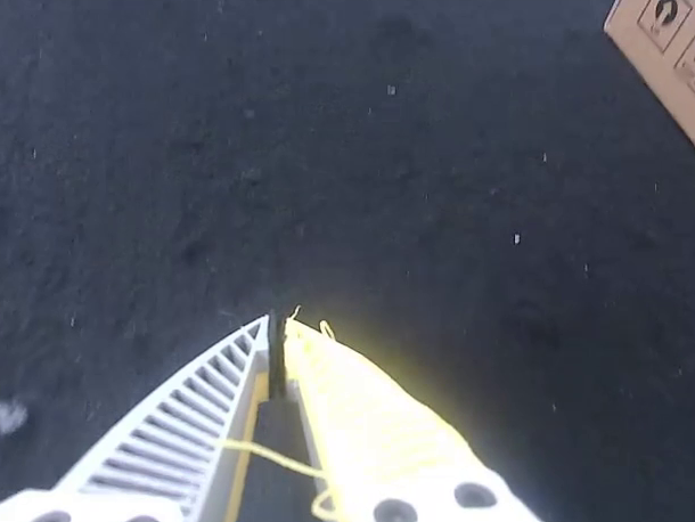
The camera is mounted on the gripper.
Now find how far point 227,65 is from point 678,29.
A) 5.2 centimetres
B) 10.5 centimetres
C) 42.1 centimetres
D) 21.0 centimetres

D

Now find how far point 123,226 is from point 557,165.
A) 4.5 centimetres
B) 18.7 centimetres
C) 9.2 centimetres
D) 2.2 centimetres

B

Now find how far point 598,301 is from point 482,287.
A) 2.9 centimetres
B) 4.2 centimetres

B

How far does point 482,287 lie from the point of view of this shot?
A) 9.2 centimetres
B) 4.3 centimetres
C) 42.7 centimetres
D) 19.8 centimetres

D

